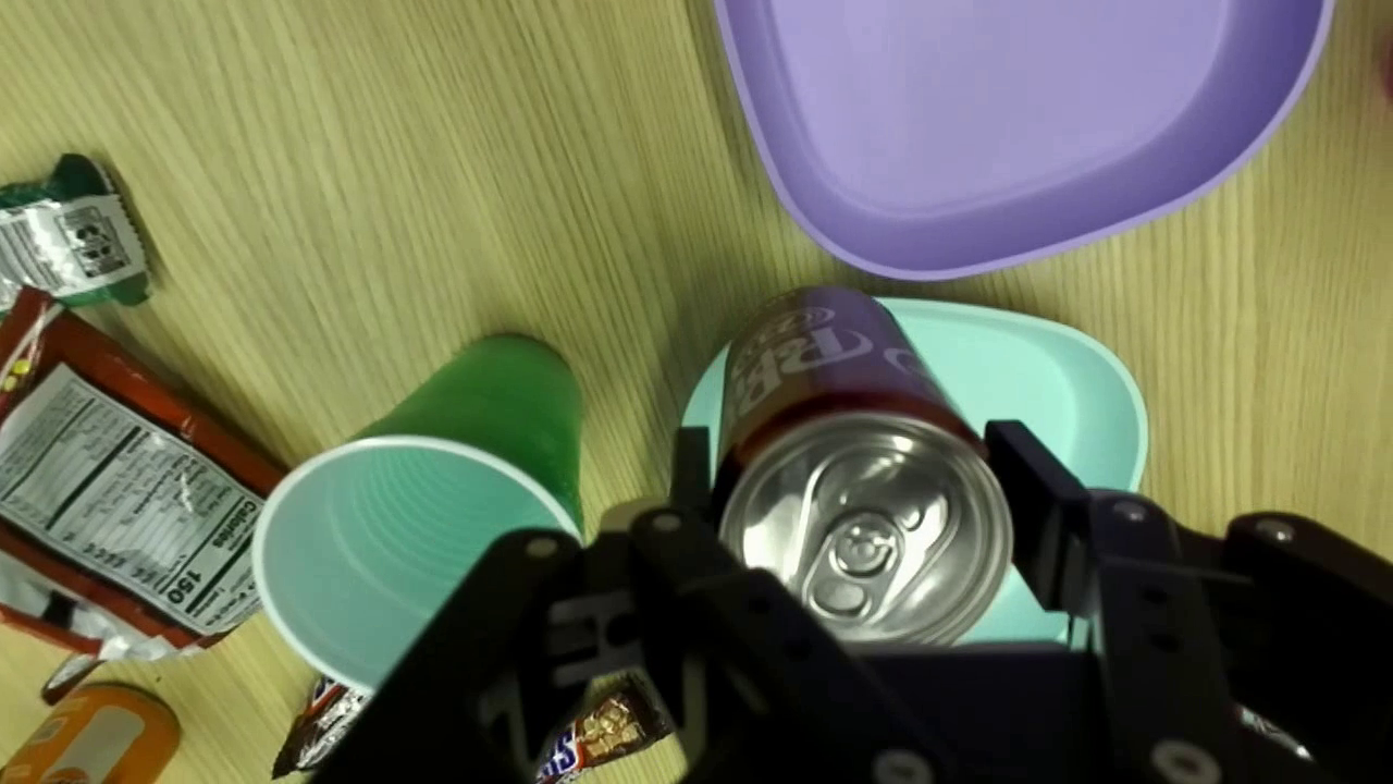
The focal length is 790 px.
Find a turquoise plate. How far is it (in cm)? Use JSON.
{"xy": [1018, 366], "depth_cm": 32.5}
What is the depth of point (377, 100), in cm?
27.8
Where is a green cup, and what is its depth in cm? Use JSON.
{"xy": [379, 524], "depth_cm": 26.8}
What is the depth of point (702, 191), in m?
0.294
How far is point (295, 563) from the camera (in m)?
0.230
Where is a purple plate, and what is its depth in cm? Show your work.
Pixel: (984, 129)
Edges: (755, 139), (1265, 139)
Apparent size = 1265 - 755 = 510 px
Physical size ≈ 16.9 cm
Distance = focal length · physical size / apparent size = 790 · 16.9 / 510 = 26.2 cm
